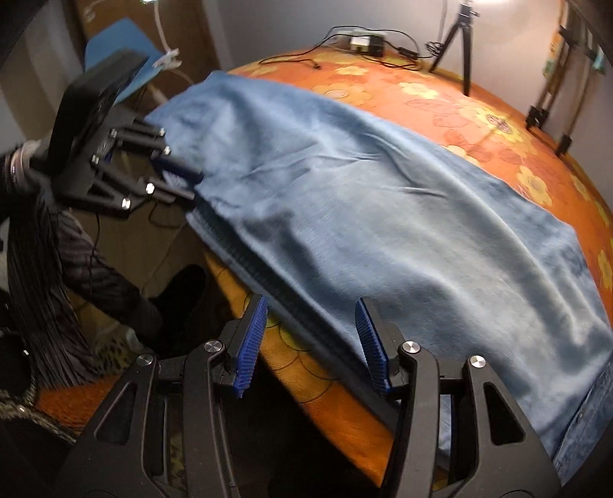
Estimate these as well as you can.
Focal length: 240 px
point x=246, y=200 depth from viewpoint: 20.8 centimetres.
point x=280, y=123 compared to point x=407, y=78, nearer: Point x=280, y=123.
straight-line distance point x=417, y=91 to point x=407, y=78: 6.9 centimetres.
